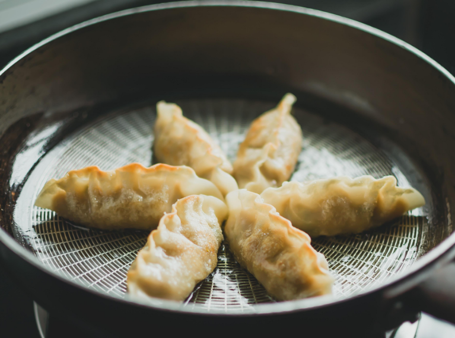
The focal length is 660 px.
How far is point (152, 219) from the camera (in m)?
0.305
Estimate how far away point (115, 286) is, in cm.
28.3
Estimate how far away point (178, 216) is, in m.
0.293
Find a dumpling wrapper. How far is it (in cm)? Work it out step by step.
Pixel: (122, 195)
Opposite edges: (35, 202), (216, 188)
Span in pixels = sqrt((216 - 35)^2 + (202 - 188)^2) = 182 px
Actual span ≈ 8.5 cm
Depth = focal length * actual span / span in pixels = 660 * 8.5 / 182 = 30.8 cm
